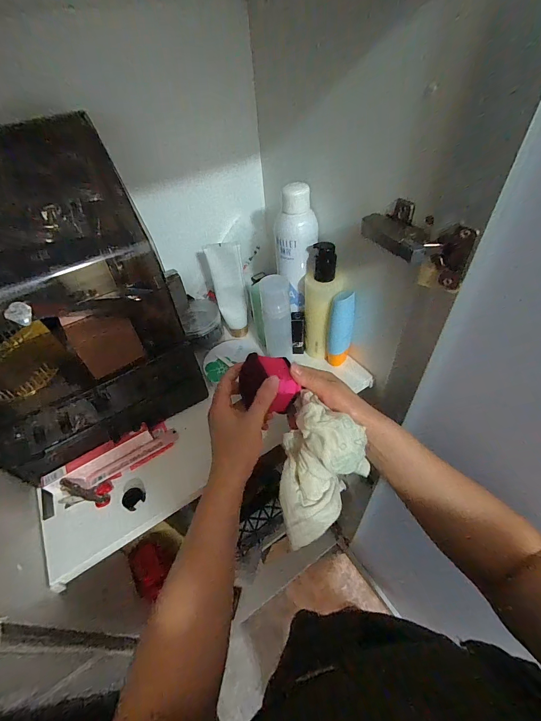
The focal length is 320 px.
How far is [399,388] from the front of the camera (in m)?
0.420

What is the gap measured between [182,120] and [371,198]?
275mm

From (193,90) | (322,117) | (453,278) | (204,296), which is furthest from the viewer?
(204,296)

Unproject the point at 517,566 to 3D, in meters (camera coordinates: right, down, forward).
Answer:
(0.223, 0.187, 0.287)

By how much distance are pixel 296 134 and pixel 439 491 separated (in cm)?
44.7

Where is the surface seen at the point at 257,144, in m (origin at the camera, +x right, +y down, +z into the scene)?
(-0.018, -0.304, 0.446)

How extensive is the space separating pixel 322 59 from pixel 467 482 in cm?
46.4

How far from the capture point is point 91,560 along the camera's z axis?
0.346 m

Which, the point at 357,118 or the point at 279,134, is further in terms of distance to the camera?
the point at 279,134

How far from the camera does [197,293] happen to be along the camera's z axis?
0.534 meters

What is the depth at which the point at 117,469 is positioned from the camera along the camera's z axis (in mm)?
396

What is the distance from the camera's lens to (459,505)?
31.8 cm

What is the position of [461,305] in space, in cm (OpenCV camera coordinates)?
(18.9, -5.4, 31.3)

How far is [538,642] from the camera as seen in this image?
0.269 m

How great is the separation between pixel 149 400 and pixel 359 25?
43.6 cm

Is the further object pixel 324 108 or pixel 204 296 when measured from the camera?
pixel 204 296

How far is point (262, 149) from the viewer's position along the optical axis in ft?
1.474

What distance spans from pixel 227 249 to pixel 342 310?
0.586ft

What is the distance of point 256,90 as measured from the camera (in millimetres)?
406

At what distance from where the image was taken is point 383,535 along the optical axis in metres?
0.844

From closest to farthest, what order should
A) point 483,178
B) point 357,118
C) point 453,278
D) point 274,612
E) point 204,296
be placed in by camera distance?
1. point 483,178
2. point 453,278
3. point 357,118
4. point 204,296
5. point 274,612

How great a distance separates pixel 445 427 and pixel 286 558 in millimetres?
953

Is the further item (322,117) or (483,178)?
(322,117)
